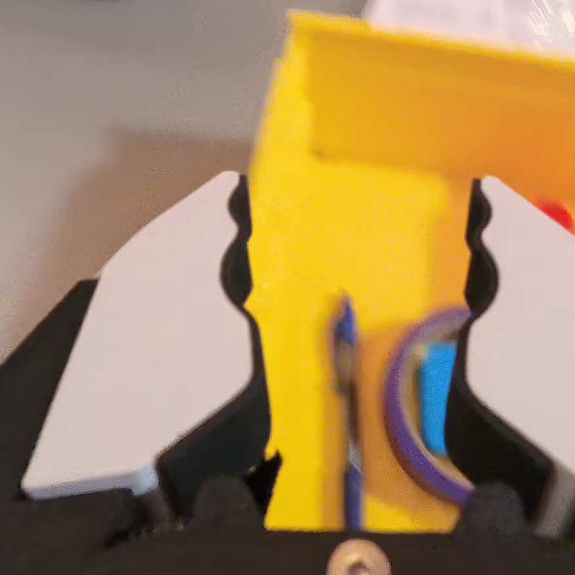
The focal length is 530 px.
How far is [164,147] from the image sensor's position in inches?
14.00

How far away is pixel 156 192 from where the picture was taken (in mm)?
343

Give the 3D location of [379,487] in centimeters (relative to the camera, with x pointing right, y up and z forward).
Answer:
(4.8, -9.5, 27.5)

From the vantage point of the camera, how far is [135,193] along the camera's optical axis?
34.3 centimetres

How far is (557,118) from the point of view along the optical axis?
282 millimetres

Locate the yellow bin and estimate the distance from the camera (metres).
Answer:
[482, 117], 0.293 metres

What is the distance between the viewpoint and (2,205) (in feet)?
1.120

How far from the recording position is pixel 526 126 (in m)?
0.291

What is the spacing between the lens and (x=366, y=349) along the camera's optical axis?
0.986ft

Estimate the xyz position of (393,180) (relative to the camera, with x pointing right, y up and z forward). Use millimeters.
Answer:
(72, 73, 341)

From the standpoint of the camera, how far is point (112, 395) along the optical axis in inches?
3.10
